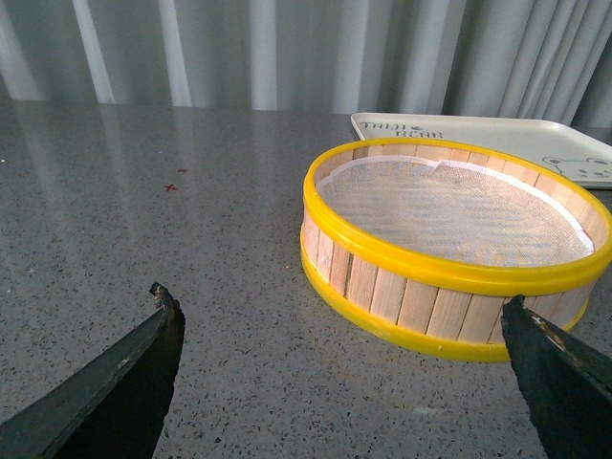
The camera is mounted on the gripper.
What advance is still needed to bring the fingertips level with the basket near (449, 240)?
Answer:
Estimated 17.7 cm.
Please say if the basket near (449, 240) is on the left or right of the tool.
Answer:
Should be right.
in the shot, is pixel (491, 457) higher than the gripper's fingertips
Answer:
No.
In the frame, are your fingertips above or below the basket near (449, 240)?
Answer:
In the frame, the fingertips are below the basket near (449, 240).
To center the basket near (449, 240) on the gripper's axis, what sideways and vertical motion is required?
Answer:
Move 10.4 cm right and 8.3 cm down.
